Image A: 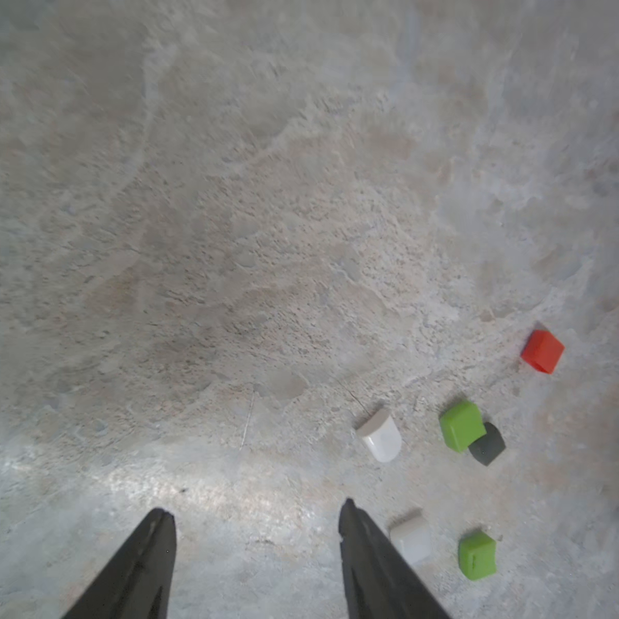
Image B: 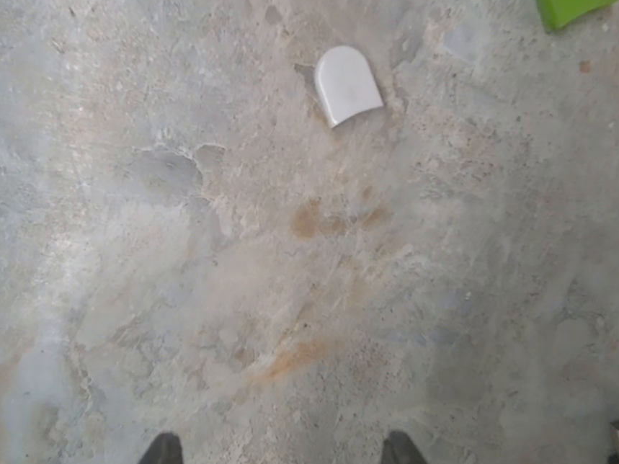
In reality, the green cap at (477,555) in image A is 2.1 cm wide.
